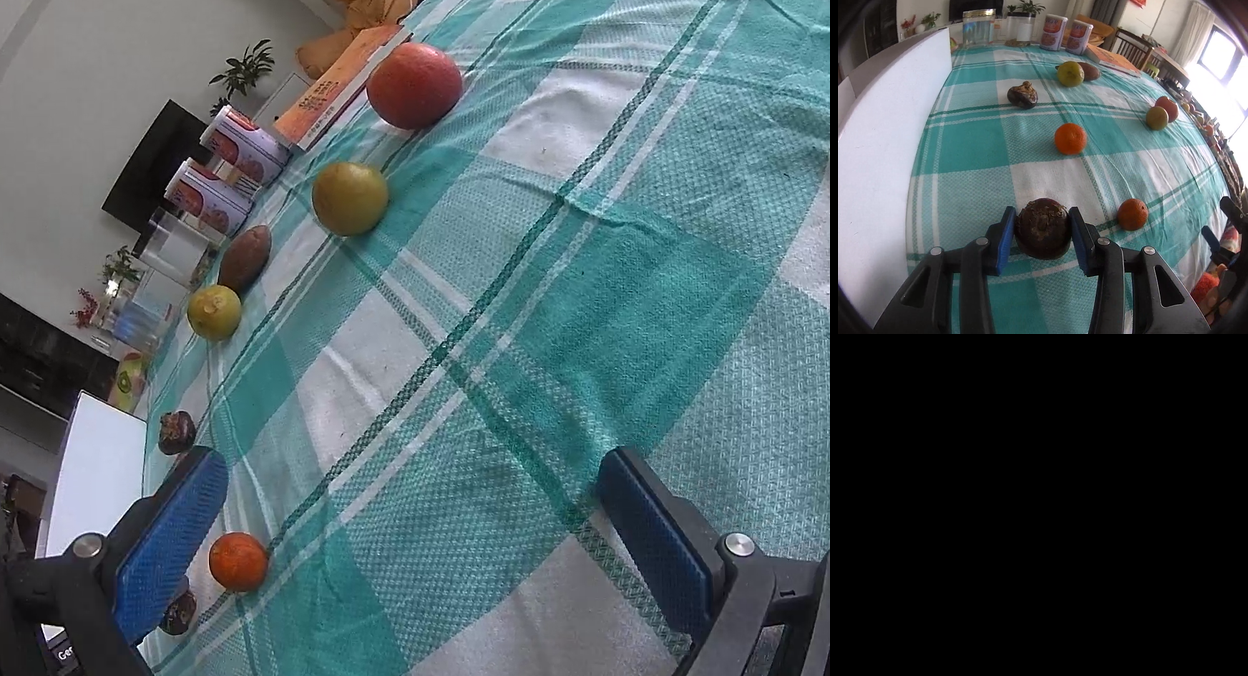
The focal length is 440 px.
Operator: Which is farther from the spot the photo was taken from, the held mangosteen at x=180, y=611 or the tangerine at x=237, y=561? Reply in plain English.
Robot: That's the held mangosteen.
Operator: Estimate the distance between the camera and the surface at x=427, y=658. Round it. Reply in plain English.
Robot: About 12 cm from the camera.
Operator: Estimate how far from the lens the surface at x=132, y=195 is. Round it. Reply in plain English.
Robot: The surface at x=132, y=195 sits about 238 cm away.
